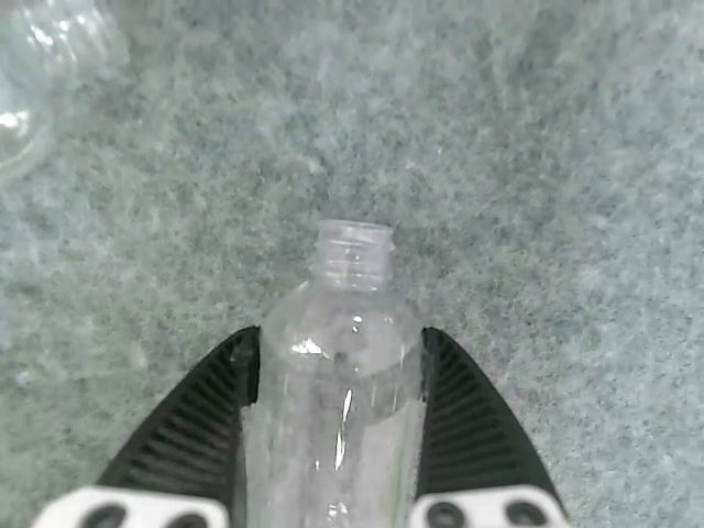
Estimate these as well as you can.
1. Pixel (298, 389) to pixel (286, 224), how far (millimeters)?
I get 43 mm.
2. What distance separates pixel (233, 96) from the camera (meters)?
Estimated at 0.116 m.
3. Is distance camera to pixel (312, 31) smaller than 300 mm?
Yes
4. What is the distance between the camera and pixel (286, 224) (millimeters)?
The camera is 127 mm from pixel (286, 224).
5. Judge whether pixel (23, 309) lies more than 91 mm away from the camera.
Yes
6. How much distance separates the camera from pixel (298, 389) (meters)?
That's 0.130 m.
